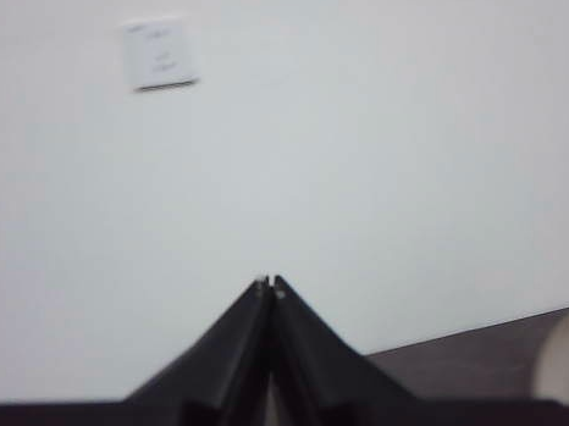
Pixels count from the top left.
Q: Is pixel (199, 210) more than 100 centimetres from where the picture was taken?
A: No.
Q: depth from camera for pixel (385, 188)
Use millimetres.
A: 823 millimetres.
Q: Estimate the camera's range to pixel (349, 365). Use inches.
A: 3.6 inches.
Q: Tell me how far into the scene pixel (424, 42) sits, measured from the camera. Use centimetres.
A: 82.9 centimetres.
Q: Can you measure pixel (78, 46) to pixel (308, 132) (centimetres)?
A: 33.4 centimetres.
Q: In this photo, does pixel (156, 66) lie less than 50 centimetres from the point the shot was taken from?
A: No.
